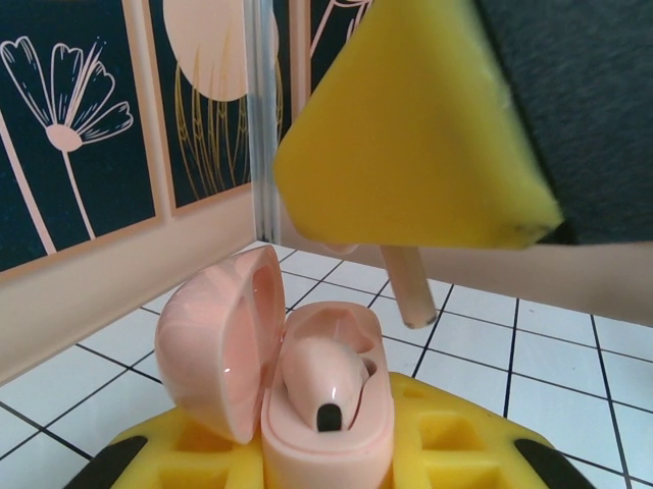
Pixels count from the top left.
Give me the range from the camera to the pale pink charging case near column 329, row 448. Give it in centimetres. 5.5 cm
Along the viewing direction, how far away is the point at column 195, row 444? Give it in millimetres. 64 mm
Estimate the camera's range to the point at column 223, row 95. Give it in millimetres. 717 mm
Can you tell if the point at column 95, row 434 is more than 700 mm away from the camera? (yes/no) no
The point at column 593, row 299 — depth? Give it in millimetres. 651 mm
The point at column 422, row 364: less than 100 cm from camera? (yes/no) yes
